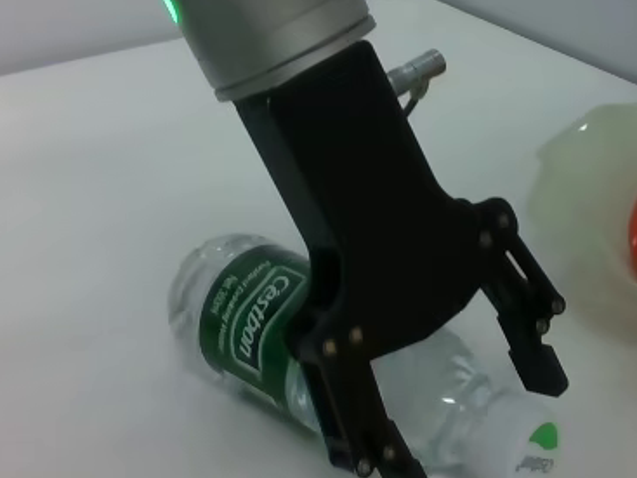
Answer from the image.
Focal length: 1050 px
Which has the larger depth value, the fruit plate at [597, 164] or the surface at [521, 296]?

The fruit plate at [597, 164]

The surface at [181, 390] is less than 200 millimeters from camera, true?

No

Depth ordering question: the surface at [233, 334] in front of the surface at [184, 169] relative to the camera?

Yes

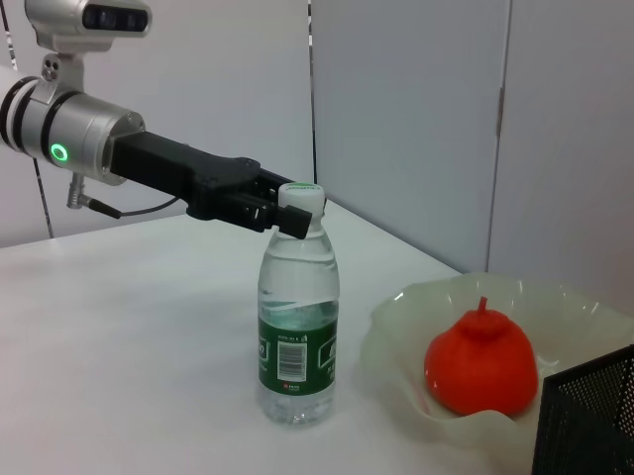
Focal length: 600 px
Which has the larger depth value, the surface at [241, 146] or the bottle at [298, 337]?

The surface at [241, 146]

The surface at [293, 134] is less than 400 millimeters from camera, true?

No

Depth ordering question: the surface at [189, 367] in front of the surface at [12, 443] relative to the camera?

No

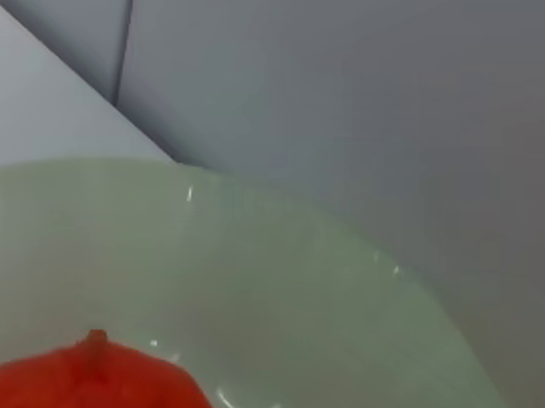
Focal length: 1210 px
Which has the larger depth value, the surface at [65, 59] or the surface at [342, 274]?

The surface at [65, 59]

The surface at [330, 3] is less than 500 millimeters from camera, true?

Yes

